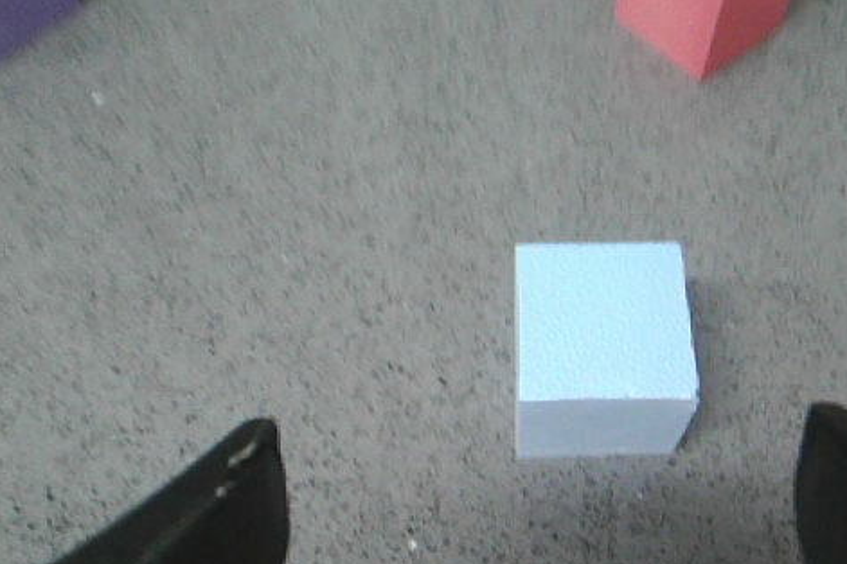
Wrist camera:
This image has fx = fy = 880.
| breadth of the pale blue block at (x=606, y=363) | 5.8 centimetres |
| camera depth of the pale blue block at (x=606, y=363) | 28.9 centimetres |
